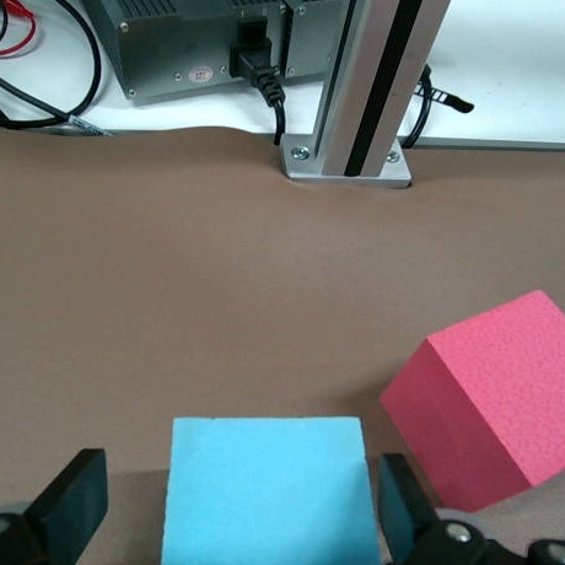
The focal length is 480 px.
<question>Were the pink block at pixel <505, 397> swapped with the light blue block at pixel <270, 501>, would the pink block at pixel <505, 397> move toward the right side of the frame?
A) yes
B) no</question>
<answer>B</answer>
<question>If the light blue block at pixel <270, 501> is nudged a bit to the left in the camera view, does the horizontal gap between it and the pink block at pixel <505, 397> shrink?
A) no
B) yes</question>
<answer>A</answer>
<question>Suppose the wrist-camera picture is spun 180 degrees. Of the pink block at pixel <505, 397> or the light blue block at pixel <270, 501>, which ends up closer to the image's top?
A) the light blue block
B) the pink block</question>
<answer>A</answer>
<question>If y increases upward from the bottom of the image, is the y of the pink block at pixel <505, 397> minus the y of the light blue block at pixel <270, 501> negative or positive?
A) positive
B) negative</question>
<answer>A</answer>
